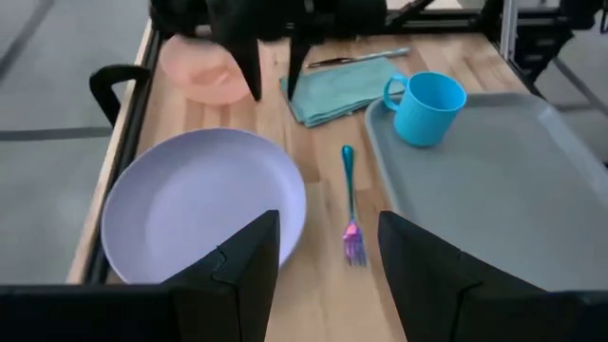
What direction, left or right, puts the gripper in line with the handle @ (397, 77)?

right

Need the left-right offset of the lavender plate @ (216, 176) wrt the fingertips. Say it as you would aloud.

left by fourteen centimetres

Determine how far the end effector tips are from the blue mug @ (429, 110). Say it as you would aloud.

thirty-eight centimetres

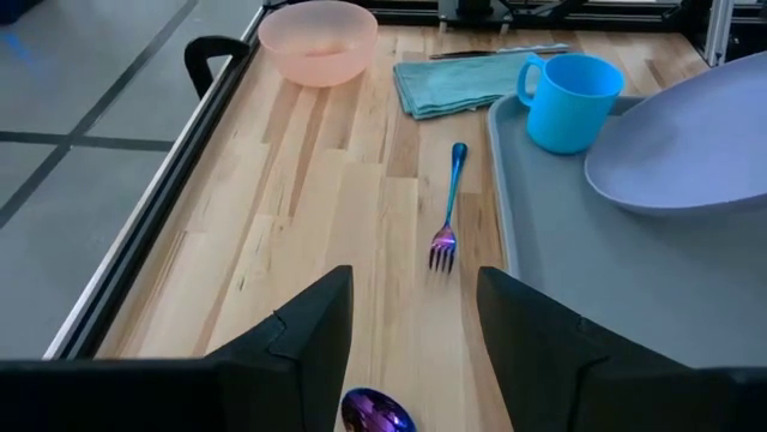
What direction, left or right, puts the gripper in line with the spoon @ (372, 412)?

left

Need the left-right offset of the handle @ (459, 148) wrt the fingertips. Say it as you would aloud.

right by eight centimetres

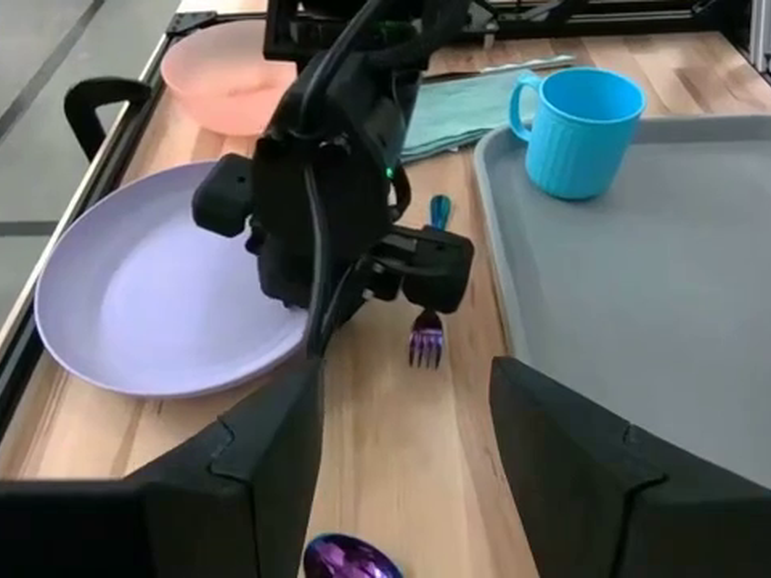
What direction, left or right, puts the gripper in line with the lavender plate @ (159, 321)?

left

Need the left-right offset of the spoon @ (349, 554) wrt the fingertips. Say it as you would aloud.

left by two centimetres

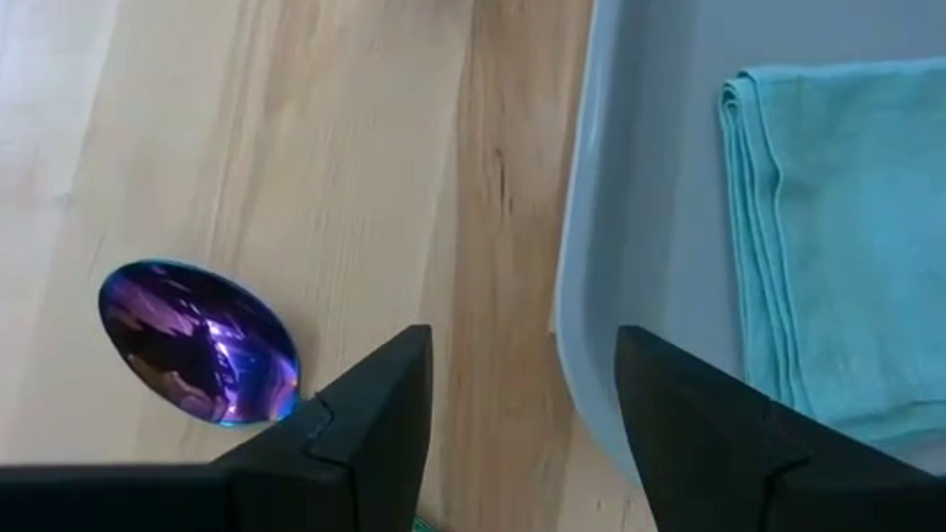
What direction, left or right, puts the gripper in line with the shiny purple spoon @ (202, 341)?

left

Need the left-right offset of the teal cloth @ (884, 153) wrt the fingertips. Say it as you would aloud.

right by thirteen centimetres

